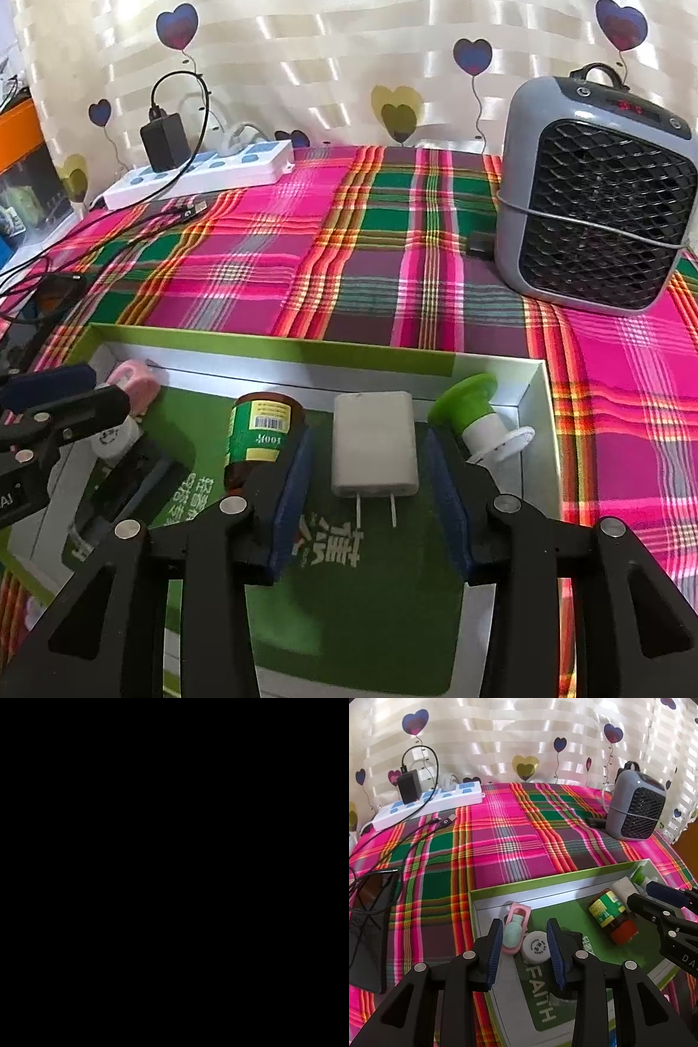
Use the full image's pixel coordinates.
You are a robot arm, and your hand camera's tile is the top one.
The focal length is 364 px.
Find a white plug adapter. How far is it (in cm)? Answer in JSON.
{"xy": [375, 444], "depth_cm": 13.2}
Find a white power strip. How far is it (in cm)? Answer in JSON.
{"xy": [204, 176], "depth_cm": 33.2}
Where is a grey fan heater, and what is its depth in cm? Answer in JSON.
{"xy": [599, 196], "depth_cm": 13.9}
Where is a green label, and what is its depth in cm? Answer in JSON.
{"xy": [260, 433], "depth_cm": 12.5}
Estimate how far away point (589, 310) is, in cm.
19.2
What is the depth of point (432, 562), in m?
0.118
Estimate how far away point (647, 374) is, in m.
0.164
